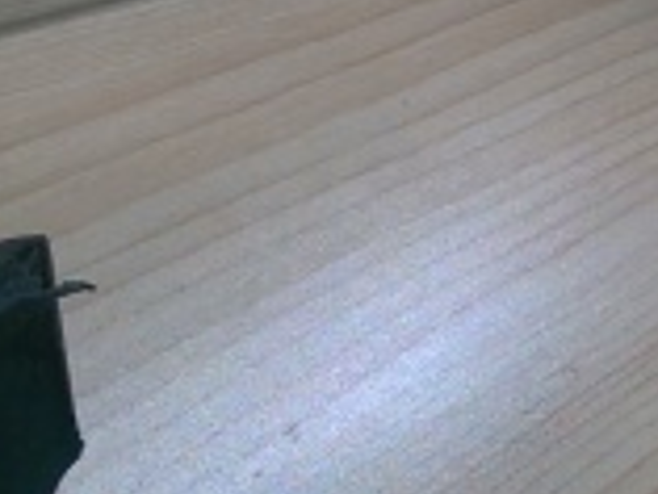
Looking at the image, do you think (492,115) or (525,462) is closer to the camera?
(525,462)

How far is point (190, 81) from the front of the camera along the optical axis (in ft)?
0.66

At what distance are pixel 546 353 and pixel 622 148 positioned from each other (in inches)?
2.51

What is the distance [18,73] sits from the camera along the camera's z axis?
19.3 cm

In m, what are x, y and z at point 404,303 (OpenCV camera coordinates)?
(0.015, 0.011, 0.175)

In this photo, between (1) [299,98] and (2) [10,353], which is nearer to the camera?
(2) [10,353]

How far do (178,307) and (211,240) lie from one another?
0.64 inches

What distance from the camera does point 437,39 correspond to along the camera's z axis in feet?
0.73

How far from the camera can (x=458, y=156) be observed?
200 mm

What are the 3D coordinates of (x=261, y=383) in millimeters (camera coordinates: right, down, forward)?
(-11, 24, 161)

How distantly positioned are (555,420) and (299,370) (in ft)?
0.16

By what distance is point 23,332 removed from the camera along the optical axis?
91mm

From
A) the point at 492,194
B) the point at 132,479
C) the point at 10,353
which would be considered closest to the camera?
the point at 10,353

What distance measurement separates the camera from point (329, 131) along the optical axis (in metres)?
0.20

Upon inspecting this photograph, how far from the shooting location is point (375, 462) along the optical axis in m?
0.16

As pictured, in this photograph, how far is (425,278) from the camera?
7.08 inches

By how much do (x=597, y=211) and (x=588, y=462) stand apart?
61mm

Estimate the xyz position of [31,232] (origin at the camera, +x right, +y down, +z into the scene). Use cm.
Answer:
(-5.4, -0.2, 17.1)

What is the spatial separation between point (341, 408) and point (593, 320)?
0.06 m

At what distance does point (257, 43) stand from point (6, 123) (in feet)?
0.19

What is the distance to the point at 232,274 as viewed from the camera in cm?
17.3

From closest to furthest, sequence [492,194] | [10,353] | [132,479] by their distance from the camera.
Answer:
[10,353], [132,479], [492,194]

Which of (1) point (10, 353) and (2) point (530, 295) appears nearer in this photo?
(1) point (10, 353)
